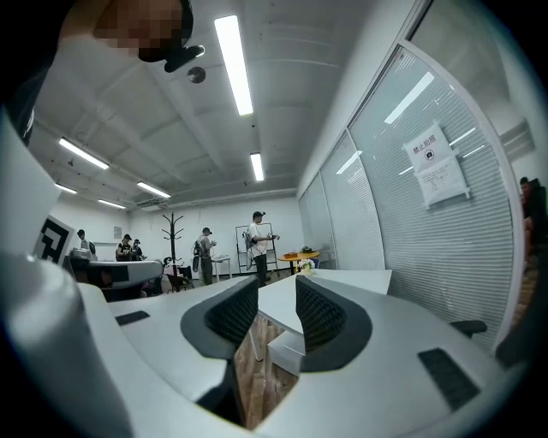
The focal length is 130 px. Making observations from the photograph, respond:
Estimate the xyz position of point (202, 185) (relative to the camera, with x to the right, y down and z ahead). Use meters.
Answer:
(-2.971, -1.276, 4.672)

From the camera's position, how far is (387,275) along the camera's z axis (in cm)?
86.6

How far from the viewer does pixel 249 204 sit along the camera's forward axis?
4.939 meters

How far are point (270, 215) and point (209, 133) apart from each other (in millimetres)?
3264

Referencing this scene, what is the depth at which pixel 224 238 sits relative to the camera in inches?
183.23

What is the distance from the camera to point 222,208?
4914mm

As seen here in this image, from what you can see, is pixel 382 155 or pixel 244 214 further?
pixel 244 214

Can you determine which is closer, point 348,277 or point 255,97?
point 348,277

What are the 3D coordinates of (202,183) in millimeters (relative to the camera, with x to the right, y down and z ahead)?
(-2986, -1352, 4688)

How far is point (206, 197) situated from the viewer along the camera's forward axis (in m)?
4.831

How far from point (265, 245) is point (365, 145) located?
2.605 metres

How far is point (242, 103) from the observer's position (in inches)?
51.39

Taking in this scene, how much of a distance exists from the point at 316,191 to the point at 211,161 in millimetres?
3416

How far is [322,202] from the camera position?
257.1 cm

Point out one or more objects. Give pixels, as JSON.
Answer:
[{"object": "white table", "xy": [342, 280]}]

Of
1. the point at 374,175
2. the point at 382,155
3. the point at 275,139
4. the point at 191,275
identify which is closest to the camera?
the point at 382,155

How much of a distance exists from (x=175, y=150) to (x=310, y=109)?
3.635 metres

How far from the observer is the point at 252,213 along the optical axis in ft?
15.963
